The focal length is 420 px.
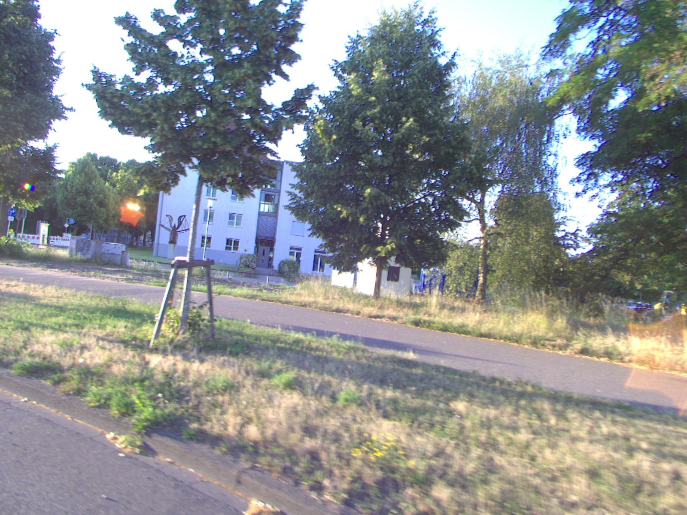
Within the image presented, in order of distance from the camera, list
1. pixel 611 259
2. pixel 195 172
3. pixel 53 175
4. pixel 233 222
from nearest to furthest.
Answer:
pixel 195 172
pixel 611 259
pixel 53 175
pixel 233 222

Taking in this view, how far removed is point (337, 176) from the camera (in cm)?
1331

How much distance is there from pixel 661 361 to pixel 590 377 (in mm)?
2747

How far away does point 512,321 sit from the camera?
1225 cm

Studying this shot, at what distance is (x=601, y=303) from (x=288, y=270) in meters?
24.9

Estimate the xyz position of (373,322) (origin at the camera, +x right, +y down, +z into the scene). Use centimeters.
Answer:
(79, 167, 1140)

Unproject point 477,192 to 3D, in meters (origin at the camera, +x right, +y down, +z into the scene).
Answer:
(4.06, -1.89, 13.18)

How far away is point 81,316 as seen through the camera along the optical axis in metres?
6.97

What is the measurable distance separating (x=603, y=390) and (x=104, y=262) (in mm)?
22857

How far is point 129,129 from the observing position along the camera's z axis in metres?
5.82

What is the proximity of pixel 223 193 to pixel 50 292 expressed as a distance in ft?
20.8

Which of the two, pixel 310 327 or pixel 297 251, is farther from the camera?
pixel 297 251

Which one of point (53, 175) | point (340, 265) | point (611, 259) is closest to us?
point (340, 265)

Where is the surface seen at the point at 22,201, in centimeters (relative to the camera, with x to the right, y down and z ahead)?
(-1596, -269, 2038)

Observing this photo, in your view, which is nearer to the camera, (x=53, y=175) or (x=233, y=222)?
(x=53, y=175)

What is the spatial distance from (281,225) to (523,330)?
3886 centimetres

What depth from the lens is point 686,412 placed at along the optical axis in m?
6.06

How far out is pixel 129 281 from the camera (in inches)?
608

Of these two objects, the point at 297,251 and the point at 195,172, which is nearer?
the point at 195,172

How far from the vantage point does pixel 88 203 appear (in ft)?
172

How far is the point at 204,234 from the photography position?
45869 mm

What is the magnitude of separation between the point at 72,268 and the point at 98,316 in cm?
1358

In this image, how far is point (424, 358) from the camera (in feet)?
25.1
